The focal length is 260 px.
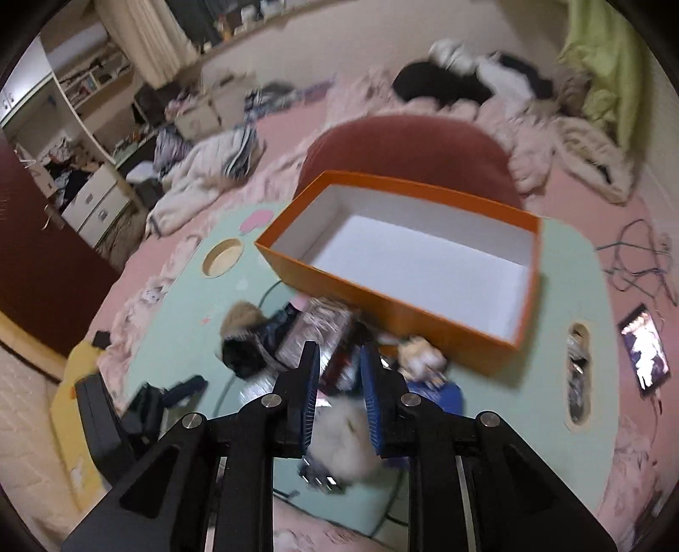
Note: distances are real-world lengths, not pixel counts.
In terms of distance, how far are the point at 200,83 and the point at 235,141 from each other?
1043mm

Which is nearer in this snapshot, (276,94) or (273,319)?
(273,319)

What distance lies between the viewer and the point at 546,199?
427mm

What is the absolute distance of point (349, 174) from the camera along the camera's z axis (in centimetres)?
27.6

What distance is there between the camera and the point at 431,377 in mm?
167

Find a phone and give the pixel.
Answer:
[645,348]

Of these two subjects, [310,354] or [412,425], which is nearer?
[412,425]

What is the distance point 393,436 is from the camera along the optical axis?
0.066 m

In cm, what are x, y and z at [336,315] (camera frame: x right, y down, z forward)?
(-0.1, 2.3, 19.5)

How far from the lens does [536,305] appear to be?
0.642ft

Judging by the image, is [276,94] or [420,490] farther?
[276,94]

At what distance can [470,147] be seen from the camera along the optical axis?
28.5 centimetres

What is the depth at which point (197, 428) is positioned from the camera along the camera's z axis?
0.061 m

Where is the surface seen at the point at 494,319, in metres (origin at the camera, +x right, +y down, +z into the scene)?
(0.139, 0.031, 0.203)

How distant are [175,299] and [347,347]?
0.298 m

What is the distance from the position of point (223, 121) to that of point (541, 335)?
1587mm

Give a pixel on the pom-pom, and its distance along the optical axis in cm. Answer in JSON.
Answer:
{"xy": [348, 442], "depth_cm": 14.2}

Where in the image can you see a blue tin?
[433, 395]

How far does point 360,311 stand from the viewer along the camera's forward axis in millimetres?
202

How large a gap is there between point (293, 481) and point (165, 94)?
7.500 ft

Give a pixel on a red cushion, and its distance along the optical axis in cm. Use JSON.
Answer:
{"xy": [408, 153], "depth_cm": 30.7}
